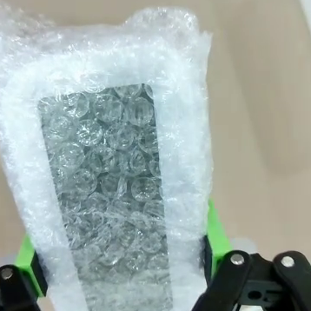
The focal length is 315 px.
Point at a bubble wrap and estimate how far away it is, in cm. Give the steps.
Location: (100, 187)
Endpoints: (2, 163), (212, 160)
Size in pixels = sqrt((212 - 2)**2 + (163 - 160)**2) = 210 px
Physical size ~ 7.5 cm
Distance from the camera = focal length * physical size / size in pixels = 315 * 7.5 / 210 = 11.2 cm
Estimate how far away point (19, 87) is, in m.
0.099
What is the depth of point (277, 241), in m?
0.405
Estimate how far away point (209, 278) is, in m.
0.106
